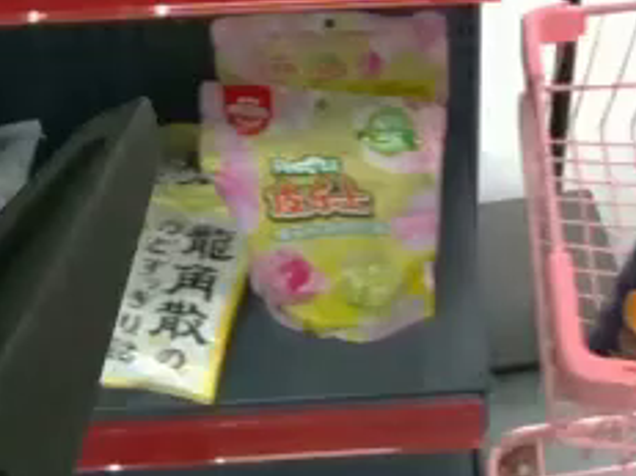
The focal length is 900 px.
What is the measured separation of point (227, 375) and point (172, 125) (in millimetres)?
265

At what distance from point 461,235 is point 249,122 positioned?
0.22 metres

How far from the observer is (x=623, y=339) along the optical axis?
1.677ft

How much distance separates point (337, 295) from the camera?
680mm

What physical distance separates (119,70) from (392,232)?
33.1cm

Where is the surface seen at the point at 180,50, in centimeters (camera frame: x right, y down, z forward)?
(-11.9, -16.6, 80.7)

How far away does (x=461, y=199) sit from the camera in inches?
29.54

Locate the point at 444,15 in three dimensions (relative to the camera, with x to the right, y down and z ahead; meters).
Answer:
(0.094, -0.165, 0.651)

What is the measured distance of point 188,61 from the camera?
81.3cm

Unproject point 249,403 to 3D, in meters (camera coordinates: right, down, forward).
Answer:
(-0.048, 0.121, 0.693)

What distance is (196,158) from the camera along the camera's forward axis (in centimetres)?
83.4

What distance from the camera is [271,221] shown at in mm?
653

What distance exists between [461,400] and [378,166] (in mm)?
194

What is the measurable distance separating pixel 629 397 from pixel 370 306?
27.8 cm

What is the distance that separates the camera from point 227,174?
2.111 ft

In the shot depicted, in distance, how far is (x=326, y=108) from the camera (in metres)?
0.61

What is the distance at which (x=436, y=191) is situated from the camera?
23.85 inches
